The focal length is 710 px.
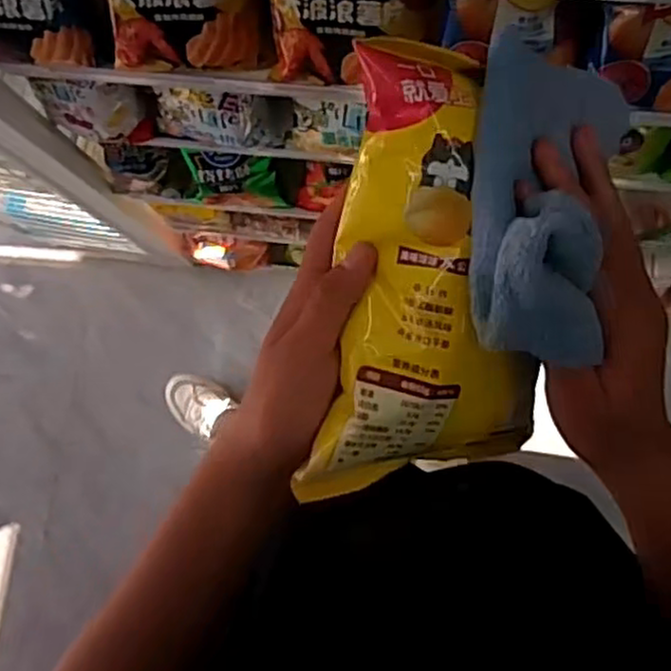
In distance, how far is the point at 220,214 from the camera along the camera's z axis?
4.174 ft

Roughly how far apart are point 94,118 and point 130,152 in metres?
0.17

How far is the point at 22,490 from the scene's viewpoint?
161.7 cm

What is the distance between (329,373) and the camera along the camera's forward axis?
1.227 ft

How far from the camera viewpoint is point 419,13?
630mm

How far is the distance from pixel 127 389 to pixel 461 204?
4.654 feet

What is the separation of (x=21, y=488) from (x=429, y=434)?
145.6 cm

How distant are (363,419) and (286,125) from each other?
640 mm

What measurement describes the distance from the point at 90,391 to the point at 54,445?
12.9 centimetres

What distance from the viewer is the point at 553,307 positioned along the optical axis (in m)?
0.31

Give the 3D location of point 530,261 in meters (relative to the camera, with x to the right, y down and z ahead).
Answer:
(0.080, -0.031, 0.288)

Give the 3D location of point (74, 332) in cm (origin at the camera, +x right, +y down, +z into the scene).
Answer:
(-58.7, -1.7, 164.6)

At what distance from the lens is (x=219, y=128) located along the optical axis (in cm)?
85.2

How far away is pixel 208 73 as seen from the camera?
72.1 centimetres

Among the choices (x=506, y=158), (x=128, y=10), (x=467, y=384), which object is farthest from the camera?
(x=128, y=10)

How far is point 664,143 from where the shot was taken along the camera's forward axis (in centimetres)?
79.9

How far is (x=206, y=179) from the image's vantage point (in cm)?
100.6

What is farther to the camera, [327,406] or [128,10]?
[128,10]

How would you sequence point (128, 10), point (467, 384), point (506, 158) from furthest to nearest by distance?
1. point (128, 10)
2. point (467, 384)
3. point (506, 158)

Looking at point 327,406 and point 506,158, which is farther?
point 327,406

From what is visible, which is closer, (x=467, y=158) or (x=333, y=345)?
(x=467, y=158)

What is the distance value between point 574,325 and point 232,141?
2.151ft

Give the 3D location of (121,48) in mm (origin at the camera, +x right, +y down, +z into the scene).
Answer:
(-216, -290, 684)
